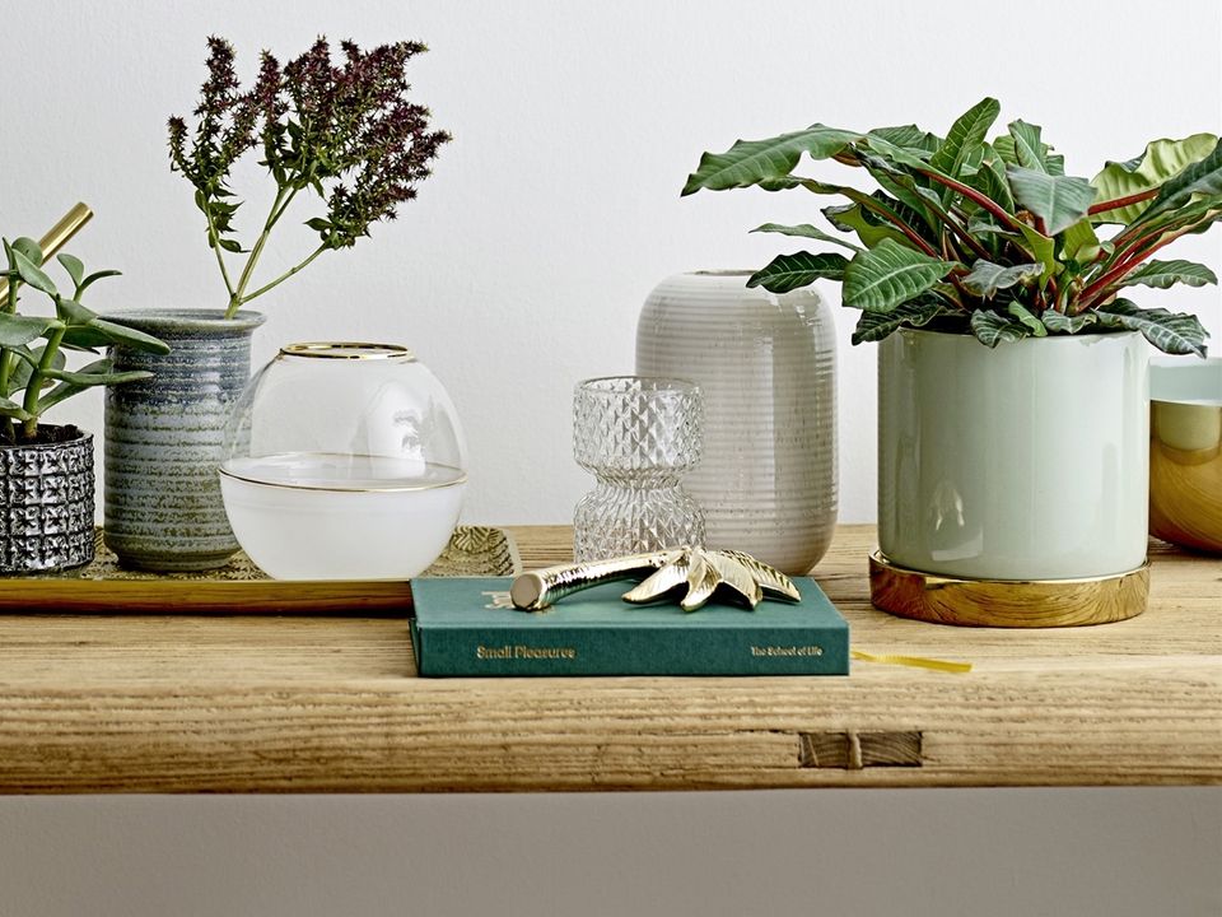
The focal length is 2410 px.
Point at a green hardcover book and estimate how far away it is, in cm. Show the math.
Location: (621, 636)
Edges: (409, 628), (845, 642)
Span in the image = sqrt((845 - 409)^2 + (642 - 628)^2) = 436 px
Real span: about 19.2 cm
Distance = focal length * real span / span in the image = 2410 * 19.2 / 436 = 106.1 cm
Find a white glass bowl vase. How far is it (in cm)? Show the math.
Location: (755, 408)
Edges: (713, 271), (803, 572)
Span in the image = sqrt((803 - 713)^2 + (572 - 271)^2) = 314 px
Real span: about 15.9 cm
Distance = focal length * real span / span in the image = 2410 * 15.9 / 314 = 122.0 cm
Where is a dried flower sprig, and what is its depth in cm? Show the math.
Location: (307, 145)
Edges: (196, 195), (424, 106)
Span in the image = sqrt((424 - 196)^2 + (195 - 106)^2) = 245 px
Real span: about 12.2 cm
Distance = focal length * real span / span in the image = 2410 * 12.2 / 245 = 120.0 cm
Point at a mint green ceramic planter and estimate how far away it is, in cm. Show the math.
Location: (1013, 456)
Edges: (877, 452), (1147, 459)
Span in the image = sqrt((1147 - 877)^2 + (459 - 452)^2) = 270 px
Real span: about 12.7 cm
Distance = focal length * real span / span in the image = 2410 * 12.7 / 270 = 113.4 cm
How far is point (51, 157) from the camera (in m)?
1.450
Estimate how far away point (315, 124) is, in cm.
119.6
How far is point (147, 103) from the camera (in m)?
1.449
